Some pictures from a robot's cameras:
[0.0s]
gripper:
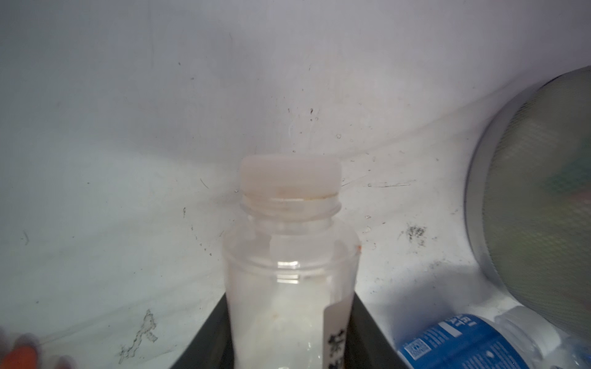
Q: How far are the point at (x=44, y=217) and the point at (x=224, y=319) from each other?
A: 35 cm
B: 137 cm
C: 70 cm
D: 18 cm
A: D: 18 cm
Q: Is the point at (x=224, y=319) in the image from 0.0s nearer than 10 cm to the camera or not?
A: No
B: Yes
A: B: Yes
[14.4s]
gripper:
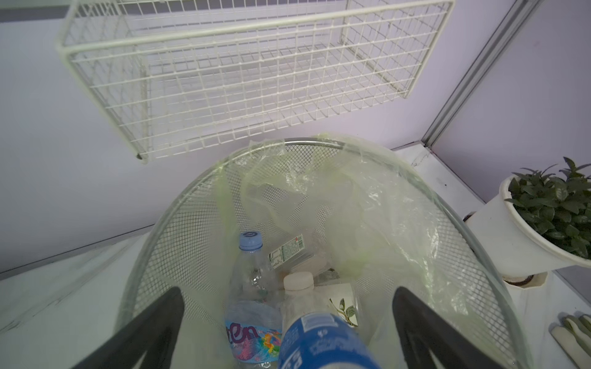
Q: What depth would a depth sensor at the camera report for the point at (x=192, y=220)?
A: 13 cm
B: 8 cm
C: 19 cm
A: C: 19 cm
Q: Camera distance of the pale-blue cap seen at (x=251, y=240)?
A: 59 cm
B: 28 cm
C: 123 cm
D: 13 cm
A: B: 28 cm
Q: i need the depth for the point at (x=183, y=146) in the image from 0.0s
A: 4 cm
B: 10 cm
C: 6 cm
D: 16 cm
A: D: 16 cm
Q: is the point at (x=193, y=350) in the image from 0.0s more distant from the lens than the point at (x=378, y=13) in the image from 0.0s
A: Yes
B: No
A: B: No
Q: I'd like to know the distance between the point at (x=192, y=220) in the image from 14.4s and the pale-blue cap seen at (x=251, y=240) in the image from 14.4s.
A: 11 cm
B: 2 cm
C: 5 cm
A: A: 11 cm
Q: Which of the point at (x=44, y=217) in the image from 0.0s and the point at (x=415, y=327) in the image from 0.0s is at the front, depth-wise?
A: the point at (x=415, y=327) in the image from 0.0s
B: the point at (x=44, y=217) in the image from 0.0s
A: B: the point at (x=44, y=217) in the image from 0.0s
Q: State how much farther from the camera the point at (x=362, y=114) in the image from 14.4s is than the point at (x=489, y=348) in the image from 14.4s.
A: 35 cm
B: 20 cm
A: A: 35 cm
